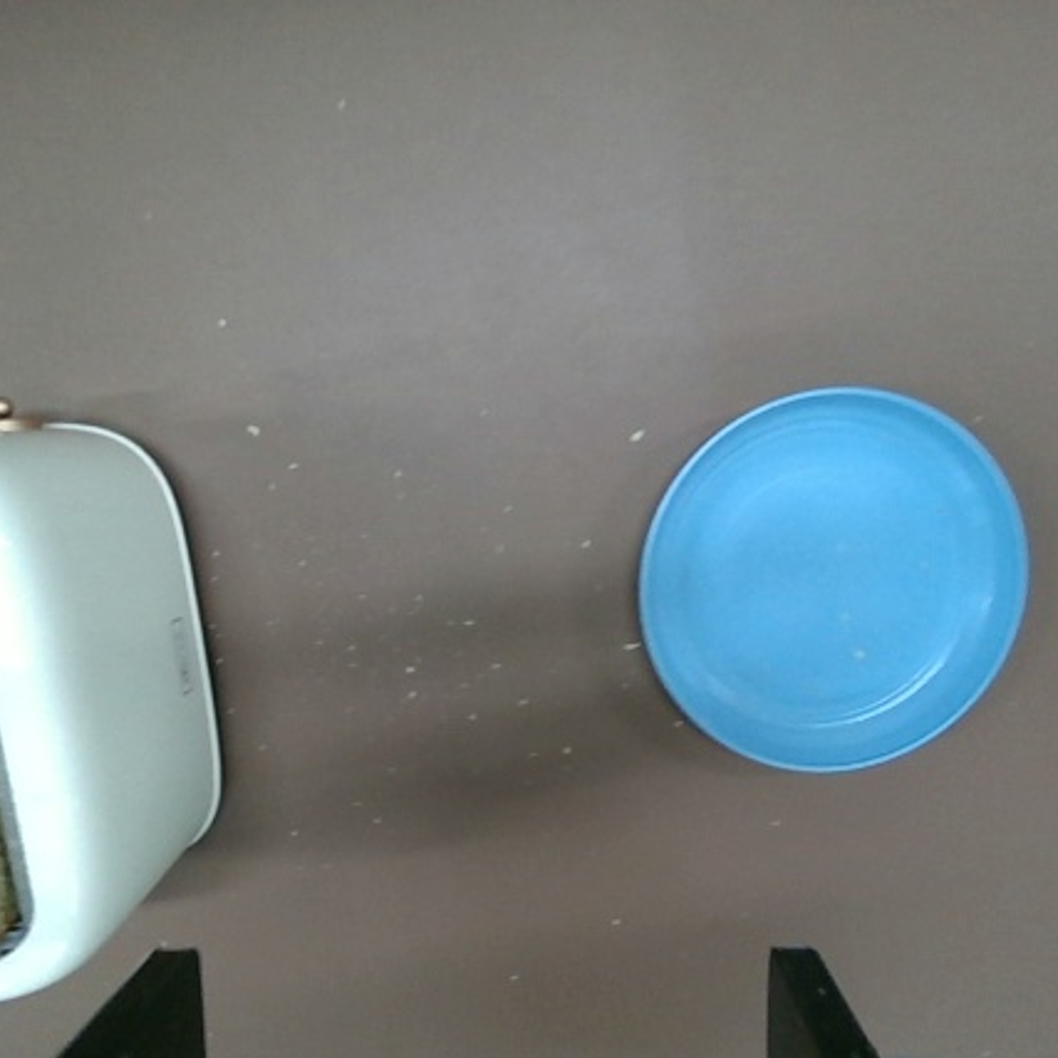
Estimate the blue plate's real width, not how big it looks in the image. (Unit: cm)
Width-wise, the blue plate comes in at 19.9 centimeters.
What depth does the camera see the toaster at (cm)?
From the look of it, the toaster is 34.5 centimeters from the camera.
